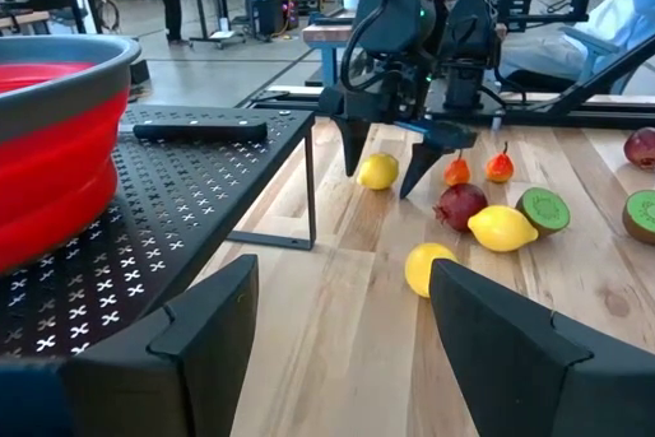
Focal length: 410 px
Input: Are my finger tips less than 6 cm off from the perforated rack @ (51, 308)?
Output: No.
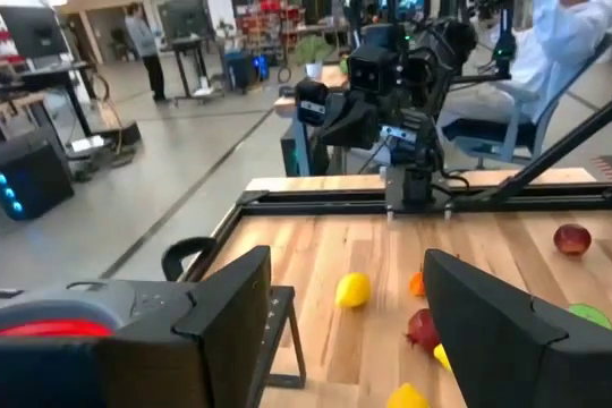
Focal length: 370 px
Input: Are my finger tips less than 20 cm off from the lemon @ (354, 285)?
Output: No.
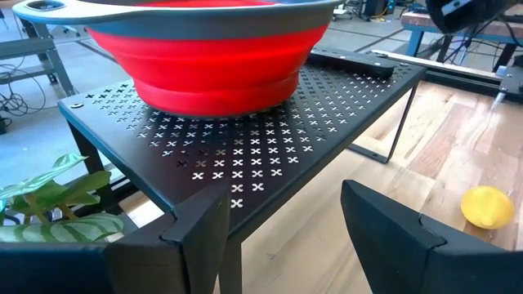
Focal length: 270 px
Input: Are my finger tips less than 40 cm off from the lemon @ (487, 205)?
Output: Yes.
